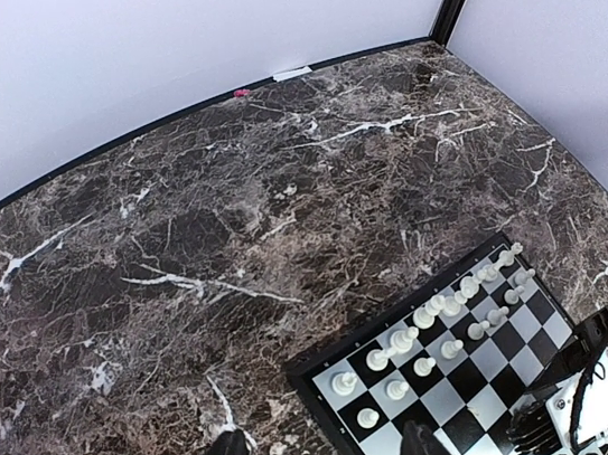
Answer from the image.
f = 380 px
The 3D distance between the board at (478,391) and the spot at (296,183) comes to 27.8 cm.
The 3D distance between the spot at (358,361) and the spot at (158,48) comes to 39.7 cm.
The 3D distance between the spot at (367,302) and the spot at (396,454) comes to 14.1 cm.
The 3D distance between the spot at (241,221) and the spot at (87,77) comes to 24.2 cm.
The z-distance from the camera to the board at (478,391) is 29.1 cm.
The distance between the lens and the spot at (367,302) is 34.8 cm.
Of the spot at (158,48) and the spot at (396,454), nearest the camera position is the spot at (396,454).
